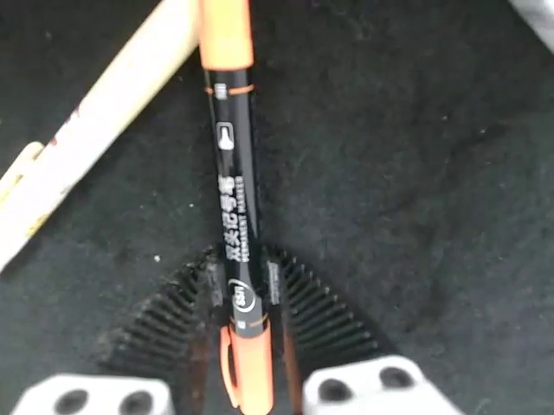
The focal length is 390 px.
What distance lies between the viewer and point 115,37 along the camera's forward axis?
96 millimetres

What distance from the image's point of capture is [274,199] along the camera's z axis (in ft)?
0.374

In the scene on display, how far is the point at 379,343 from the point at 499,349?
7.8 cm

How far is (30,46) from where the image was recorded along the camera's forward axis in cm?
9.6

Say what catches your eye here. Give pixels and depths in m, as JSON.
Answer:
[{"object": "black marker", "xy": [229, 172], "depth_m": 0.097}, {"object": "cream pen", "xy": [104, 113], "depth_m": 0.096}]

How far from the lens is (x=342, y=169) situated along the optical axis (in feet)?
0.363

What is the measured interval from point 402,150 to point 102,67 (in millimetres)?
81

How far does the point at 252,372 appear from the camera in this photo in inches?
4.99

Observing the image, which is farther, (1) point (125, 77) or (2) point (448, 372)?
(2) point (448, 372)

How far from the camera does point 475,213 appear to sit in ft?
0.385

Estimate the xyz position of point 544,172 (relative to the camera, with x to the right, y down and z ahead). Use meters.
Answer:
(0.077, -0.008, 0.112)

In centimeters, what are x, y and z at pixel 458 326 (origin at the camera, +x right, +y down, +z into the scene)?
(6.4, 4.2, 13.5)

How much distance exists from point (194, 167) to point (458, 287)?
92 mm

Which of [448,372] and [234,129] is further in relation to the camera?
[448,372]

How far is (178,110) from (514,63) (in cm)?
8.7

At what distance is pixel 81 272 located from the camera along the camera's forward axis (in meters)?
0.123

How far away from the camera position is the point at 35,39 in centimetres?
9.6
